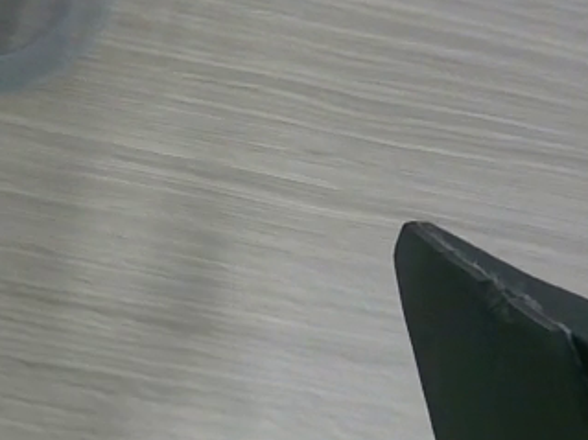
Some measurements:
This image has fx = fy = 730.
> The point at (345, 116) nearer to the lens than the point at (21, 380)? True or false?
false
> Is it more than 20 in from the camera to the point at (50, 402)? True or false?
false
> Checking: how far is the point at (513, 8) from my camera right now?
The point at (513, 8) appears at a camera distance of 14.2 in.
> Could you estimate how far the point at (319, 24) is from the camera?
The distance between the camera and the point at (319, 24) comes out to 13.2 in.
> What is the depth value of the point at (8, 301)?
From where the picture was taken, the point at (8, 301) is about 11.2 in away.
